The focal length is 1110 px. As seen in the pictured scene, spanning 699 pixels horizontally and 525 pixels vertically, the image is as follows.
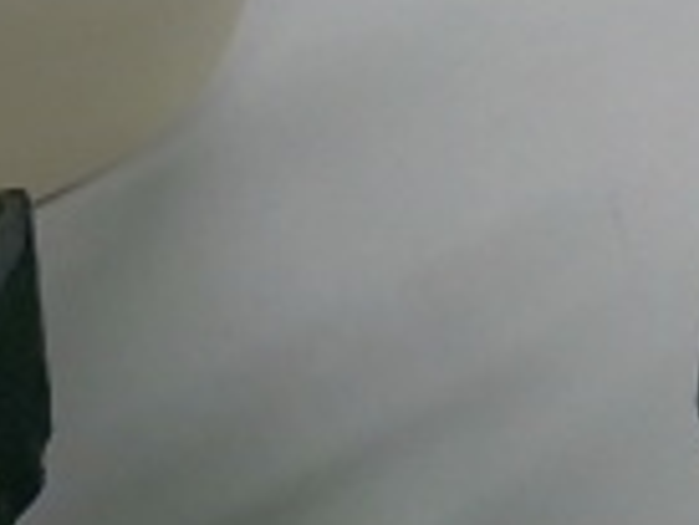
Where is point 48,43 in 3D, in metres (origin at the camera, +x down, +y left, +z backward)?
(-0.021, 0.030, -0.108)

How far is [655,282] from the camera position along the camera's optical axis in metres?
0.163

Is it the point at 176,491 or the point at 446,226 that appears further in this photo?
the point at 446,226

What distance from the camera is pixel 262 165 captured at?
15.7 centimetres

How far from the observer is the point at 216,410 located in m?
0.143

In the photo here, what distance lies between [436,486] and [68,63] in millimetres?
72

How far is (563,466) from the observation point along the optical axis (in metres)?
0.150

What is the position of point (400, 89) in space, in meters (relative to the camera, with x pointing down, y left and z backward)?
(-0.026, -0.007, -0.167)

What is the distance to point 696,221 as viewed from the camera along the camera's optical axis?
16.9 centimetres

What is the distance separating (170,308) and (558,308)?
0.055 m

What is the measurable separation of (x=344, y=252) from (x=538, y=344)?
3.0 centimetres

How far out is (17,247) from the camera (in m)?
0.100

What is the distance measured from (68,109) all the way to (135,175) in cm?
2.9

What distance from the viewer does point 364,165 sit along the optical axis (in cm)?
16.1

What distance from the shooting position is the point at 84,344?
14.2 cm

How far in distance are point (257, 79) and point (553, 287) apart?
5.2 centimetres

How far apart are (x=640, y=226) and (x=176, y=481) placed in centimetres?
7.8

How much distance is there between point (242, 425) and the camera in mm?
143

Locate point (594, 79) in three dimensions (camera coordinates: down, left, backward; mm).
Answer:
(-28, -38, -175)
